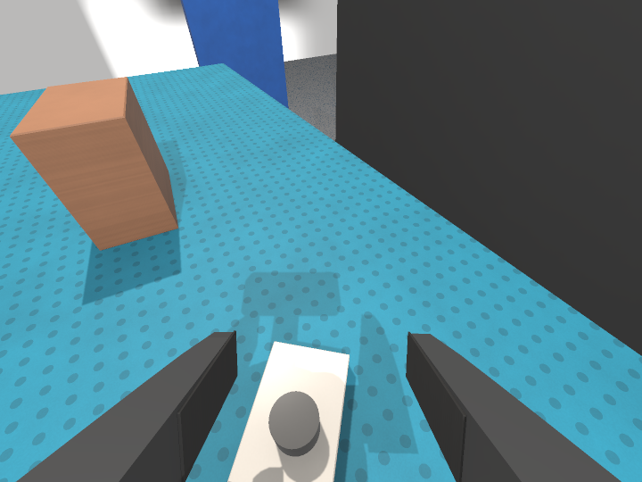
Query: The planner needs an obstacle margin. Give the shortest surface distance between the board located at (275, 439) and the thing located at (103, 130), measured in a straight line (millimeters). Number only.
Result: 146
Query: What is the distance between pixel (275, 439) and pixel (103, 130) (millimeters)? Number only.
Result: 202
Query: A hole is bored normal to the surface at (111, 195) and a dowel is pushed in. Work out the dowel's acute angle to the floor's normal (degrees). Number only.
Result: 90
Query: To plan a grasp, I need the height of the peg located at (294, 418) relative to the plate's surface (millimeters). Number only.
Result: 14
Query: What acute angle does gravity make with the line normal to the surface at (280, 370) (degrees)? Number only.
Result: 0
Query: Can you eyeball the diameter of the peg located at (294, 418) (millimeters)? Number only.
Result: 21
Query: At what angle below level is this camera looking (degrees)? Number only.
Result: 44
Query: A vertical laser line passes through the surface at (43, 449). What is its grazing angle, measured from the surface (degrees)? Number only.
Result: 90
